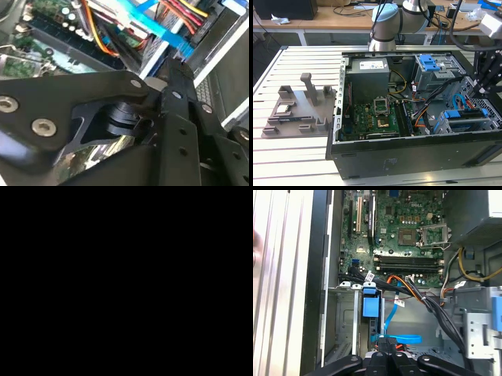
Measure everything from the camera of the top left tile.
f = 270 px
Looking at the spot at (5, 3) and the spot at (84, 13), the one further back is the spot at (5, 3).
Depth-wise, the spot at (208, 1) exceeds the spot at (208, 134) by 8.3 centimeters.
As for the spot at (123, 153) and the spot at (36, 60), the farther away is the spot at (36, 60).
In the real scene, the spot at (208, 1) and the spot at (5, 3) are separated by 28.0 centimeters, point to point.
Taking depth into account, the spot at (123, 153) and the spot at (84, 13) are 23.4 centimeters apart.
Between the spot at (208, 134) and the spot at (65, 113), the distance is 5.7 centimeters.
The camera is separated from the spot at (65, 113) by 8.6 centimeters.
